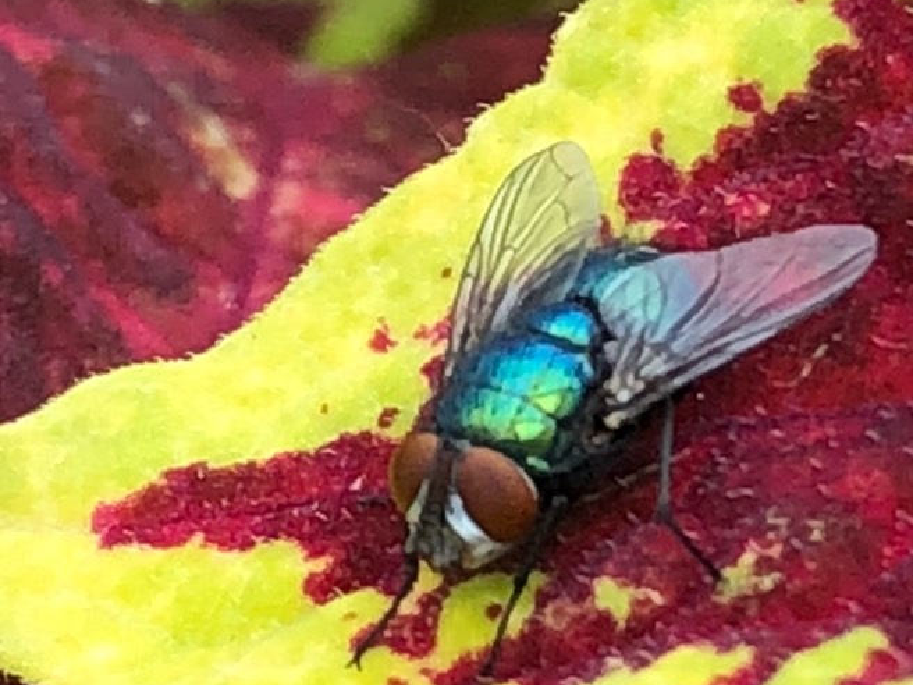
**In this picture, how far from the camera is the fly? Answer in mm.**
72 mm

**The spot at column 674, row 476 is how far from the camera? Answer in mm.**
68 mm

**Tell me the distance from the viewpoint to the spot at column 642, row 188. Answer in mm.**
72 mm

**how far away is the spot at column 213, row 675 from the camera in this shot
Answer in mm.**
67 mm

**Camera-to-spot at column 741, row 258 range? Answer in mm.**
69 mm

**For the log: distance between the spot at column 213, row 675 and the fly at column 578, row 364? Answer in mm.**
10 mm

